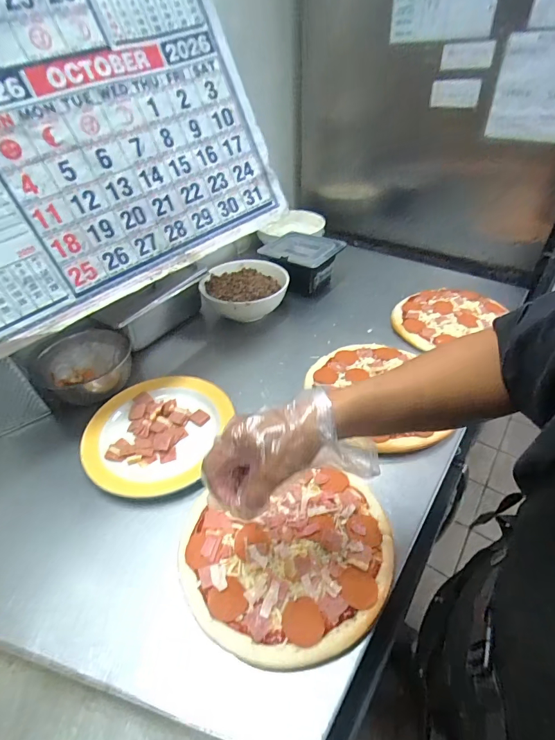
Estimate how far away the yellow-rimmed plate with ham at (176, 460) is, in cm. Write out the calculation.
Edge pixels: (83, 431), (222, 430)
True size ≈ 22.7 cm
Apparent size = √((222 - 83)² + (431 - 430)²) = 139 px
Focal length ≈ 380 px
Depth = focal length × true size / apparent size = 380 × 22.7 / 139 = 62.1 cm
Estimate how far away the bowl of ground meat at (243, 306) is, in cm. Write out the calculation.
Edge pixels: (198, 288), (288, 288)
True size ≈ 20.1 cm
Apparent size = 288 - 198 = 90 px
Depth = focal length × true size / apparent size = 380 × 20.1 / 90 = 84.9 cm
